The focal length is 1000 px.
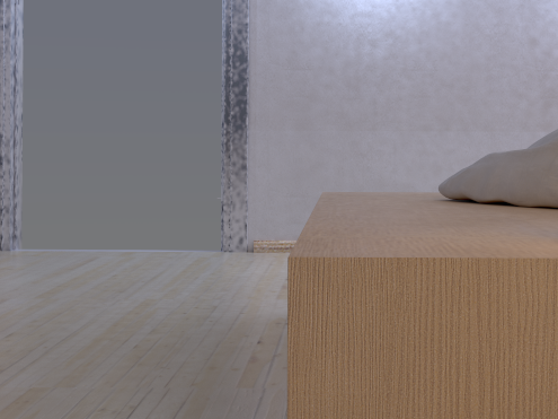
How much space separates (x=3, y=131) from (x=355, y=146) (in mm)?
1386

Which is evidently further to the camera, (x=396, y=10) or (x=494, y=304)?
(x=396, y=10)

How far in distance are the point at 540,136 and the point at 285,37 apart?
108 centimetres

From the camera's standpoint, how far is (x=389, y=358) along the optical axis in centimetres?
111

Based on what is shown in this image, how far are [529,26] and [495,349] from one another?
2.97 meters

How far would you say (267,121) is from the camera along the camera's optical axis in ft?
12.9

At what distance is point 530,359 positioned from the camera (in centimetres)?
110

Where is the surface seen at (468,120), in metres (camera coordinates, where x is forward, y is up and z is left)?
(3.89, 0.35, -0.75)

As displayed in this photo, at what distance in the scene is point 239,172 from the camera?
3.96 meters

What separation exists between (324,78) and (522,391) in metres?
2.91

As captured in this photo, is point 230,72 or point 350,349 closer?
point 350,349

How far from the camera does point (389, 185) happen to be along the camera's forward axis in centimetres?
393

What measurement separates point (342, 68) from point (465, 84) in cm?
49

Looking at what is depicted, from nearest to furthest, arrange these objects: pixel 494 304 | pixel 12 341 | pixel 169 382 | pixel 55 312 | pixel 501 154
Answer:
pixel 494 304
pixel 169 382
pixel 501 154
pixel 12 341
pixel 55 312

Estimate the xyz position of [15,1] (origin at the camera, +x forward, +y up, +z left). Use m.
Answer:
(4.01, 0.83, 1.05)

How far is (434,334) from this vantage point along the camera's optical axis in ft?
3.63

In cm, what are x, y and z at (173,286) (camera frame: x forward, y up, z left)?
(306, -23, 32)

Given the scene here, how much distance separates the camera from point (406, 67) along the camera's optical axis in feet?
12.8

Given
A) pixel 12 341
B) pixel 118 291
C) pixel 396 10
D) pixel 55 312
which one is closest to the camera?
pixel 12 341

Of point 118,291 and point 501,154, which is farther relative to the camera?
point 118,291

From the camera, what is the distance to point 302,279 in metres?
1.11

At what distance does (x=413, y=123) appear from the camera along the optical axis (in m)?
3.90

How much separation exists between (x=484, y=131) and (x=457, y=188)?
5.96 feet
